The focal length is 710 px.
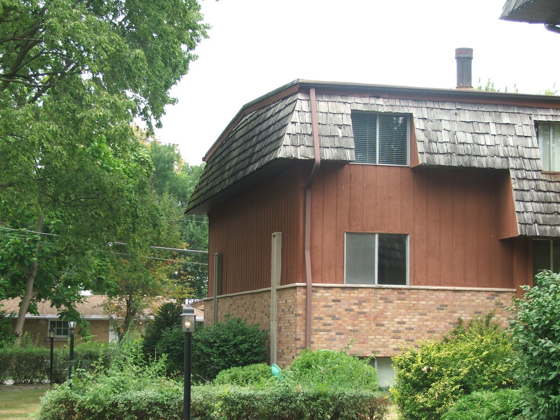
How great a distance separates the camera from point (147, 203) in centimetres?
1916

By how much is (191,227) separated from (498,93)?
39811mm

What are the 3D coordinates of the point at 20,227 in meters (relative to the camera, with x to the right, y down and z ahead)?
(-9.73, 0.65, 26.72)

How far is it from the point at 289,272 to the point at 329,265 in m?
1.10

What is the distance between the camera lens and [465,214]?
17.8 m

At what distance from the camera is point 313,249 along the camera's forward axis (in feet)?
55.5

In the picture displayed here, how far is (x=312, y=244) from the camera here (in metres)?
16.9

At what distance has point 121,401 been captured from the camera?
36.1 feet

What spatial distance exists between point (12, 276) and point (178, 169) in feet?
119

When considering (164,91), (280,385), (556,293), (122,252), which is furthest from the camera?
(122,252)

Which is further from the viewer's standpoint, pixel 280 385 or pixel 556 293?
pixel 280 385

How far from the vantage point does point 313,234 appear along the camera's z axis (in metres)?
17.0

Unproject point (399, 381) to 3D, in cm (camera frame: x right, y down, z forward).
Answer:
(207, 298, 1234)

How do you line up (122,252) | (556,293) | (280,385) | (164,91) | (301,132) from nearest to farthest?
(556,293)
(280,385)
(301,132)
(164,91)
(122,252)

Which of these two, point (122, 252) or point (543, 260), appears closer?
point (543, 260)

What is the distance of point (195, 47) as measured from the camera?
800 inches

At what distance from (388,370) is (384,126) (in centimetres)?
596

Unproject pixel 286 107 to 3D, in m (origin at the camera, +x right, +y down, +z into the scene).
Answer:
(0.16, -2.49, 17.22)

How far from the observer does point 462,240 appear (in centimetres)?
1770

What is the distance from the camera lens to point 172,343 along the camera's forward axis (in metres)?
21.2

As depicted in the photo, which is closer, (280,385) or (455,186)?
(280,385)

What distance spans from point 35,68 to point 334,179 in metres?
7.99

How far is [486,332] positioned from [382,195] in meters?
4.03
